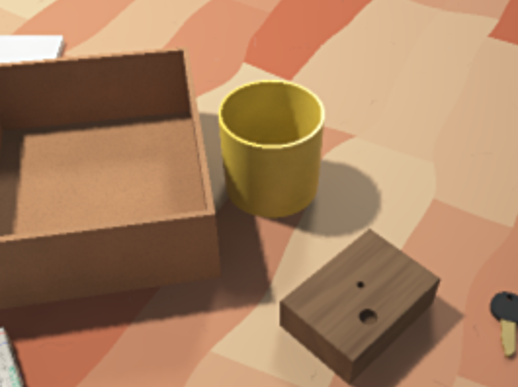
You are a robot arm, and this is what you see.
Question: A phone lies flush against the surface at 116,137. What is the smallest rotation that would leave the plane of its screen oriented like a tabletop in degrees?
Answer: 0

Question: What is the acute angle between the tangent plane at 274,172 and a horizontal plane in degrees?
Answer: 89

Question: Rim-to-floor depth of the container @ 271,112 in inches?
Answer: 2

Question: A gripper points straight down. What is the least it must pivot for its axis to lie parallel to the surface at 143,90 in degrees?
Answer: 0

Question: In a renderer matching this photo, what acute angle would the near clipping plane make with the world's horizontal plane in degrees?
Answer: 44

